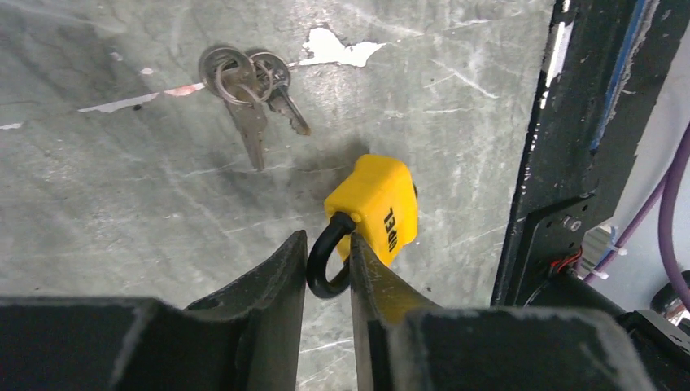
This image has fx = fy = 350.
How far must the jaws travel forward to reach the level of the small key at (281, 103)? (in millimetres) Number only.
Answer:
40
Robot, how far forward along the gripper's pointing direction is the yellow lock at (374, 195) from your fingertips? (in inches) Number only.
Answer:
0.4
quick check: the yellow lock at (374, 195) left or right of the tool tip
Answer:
right
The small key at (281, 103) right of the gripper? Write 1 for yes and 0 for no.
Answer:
0
